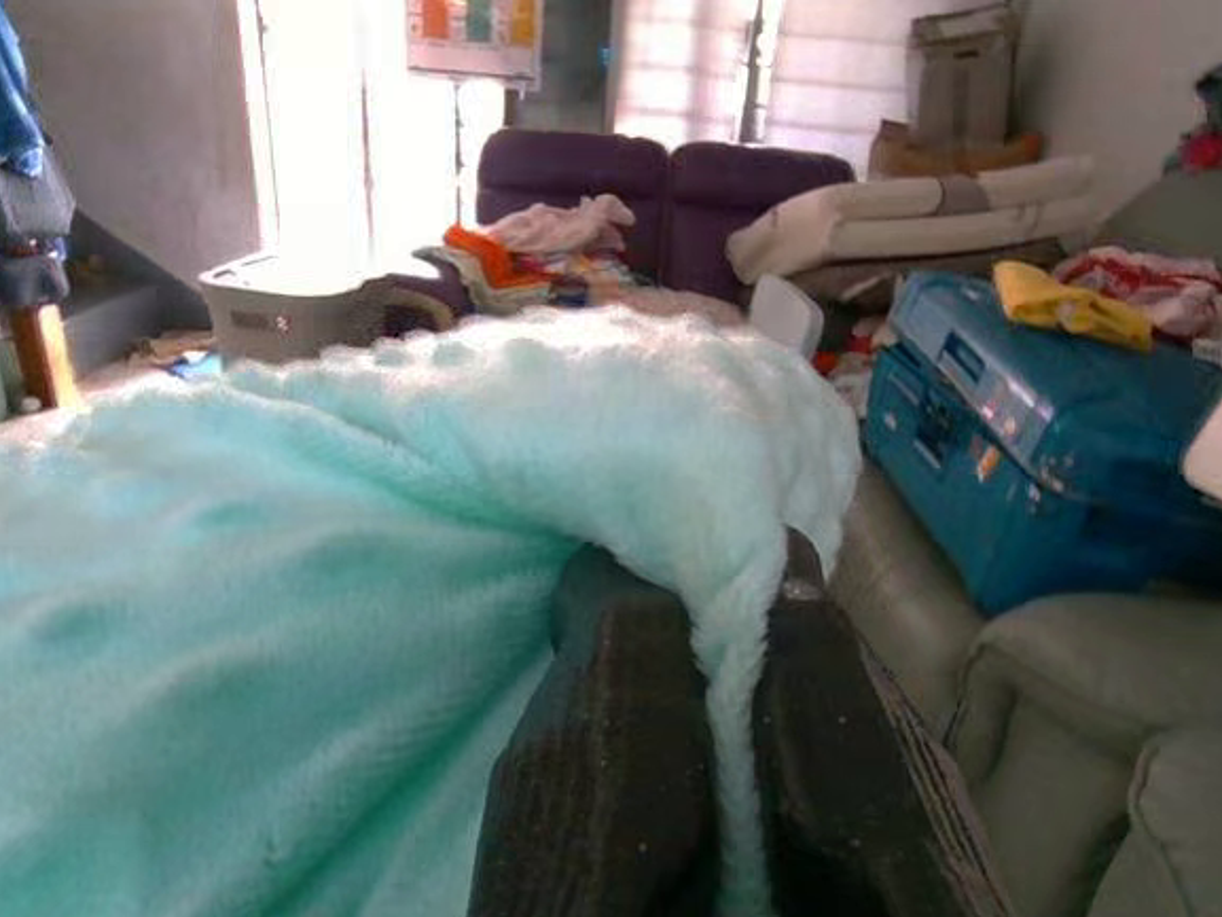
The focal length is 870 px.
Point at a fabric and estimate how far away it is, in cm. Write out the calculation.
Position in the image: (1038, 301)
Opposite edges: (996, 287), (1148, 325)
Size in pixels = √((1148 − 996)² + (325 − 287)²) = 157 px
Actual size ≈ 19.5 cm
Distance = focal length × actual size ÷ size in pixels = 870 × 19.5 ÷ 157 = 108.1 cm
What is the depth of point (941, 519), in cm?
111.9
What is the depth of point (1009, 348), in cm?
105.7
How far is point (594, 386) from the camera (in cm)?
10.0
